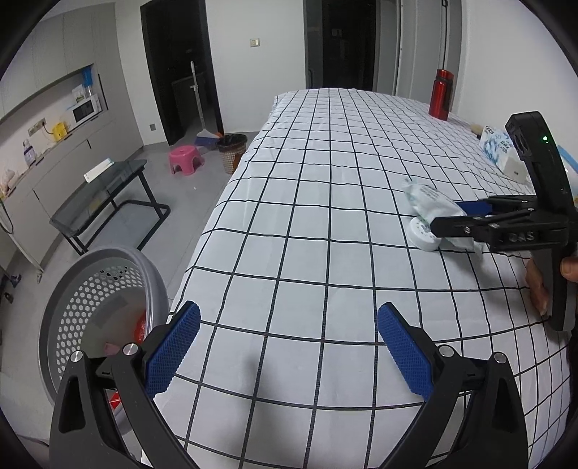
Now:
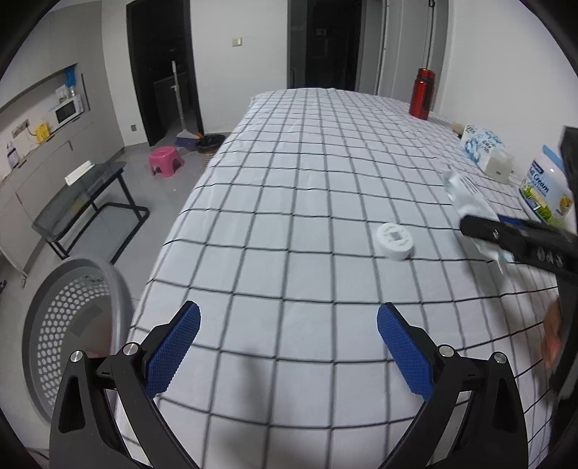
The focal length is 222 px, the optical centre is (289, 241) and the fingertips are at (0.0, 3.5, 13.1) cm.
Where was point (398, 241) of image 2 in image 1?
[429, 233]
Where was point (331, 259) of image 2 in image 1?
[370, 248]
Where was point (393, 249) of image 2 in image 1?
[425, 241]
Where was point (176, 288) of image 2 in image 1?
[219, 275]
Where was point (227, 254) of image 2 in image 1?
[271, 242]
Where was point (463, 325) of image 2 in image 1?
[488, 313]
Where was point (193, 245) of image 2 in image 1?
[235, 234]
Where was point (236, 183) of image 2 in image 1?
[272, 177]
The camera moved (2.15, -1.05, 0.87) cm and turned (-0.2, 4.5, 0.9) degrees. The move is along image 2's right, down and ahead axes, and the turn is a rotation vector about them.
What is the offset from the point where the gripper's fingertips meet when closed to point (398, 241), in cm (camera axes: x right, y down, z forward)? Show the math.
Same point in image 1: (429, 233)
Lens distortion: too large to triangulate
Estimated depth ≈ 18.7 cm
Right of the camera ≈ 10.0 cm
Down from the camera ≈ 0.0 cm
From the fingertips = (right, down, depth) - fingertips = (10.0, 0.0, 18.7) - (0.0, 3.5, 13.1) = (10.0, -3.5, 5.6) cm
Is that point where the fingertips would close? no
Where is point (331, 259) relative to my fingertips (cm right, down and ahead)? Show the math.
Same point in image 1: (370, 248)
Lens distortion: too large to triangulate
Estimated depth ≈ 18.9 cm
Right of the camera = (x - centre x) × depth / focal length = (331 - 289) × 18.9 / 222 = 3.6 cm
Down from the camera = (y - centre y) × depth / focal length = (259 - 241) × 18.9 / 222 = 1.5 cm
From the fingertips = (right, down, depth) - fingertips = (3.6, 1.5, 18.9) - (0.0, 3.5, 13.1) = (3.6, -2.0, 5.8) cm
Is that point where the fingertips would close? no
